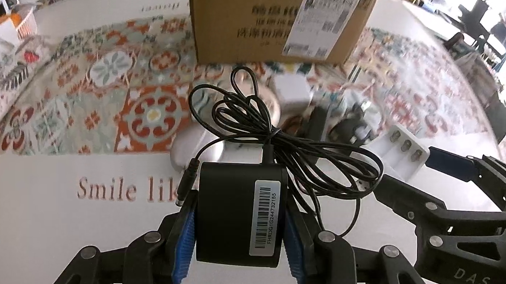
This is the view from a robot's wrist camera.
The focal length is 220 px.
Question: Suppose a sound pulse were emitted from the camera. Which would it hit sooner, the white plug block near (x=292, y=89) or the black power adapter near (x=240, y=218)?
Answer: The black power adapter

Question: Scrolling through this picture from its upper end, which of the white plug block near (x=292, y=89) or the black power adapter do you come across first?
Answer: The white plug block

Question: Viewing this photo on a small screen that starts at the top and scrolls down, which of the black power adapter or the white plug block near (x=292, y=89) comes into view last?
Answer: The black power adapter

